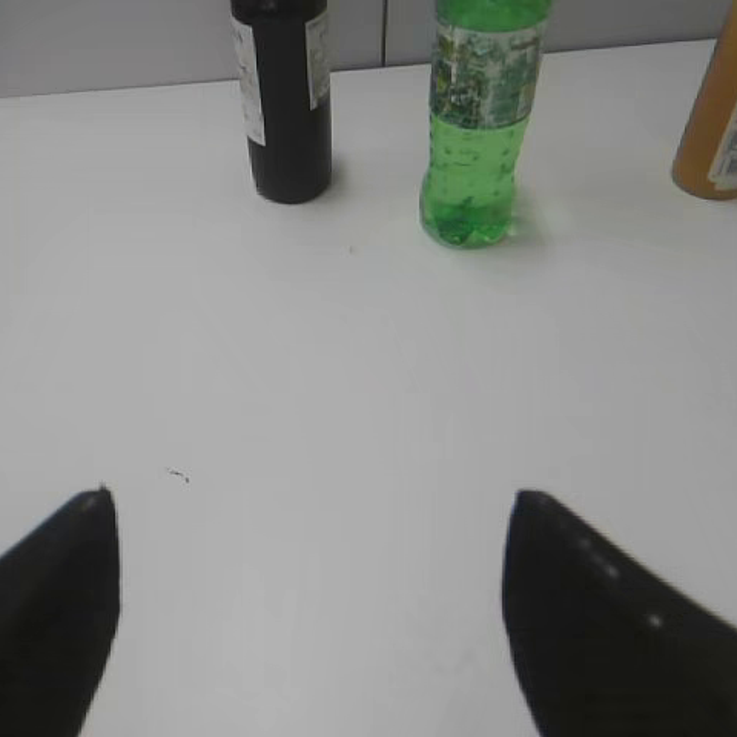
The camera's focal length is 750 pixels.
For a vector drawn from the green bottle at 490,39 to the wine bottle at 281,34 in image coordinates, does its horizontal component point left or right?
left
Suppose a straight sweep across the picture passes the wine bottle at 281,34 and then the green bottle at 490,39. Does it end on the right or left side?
right
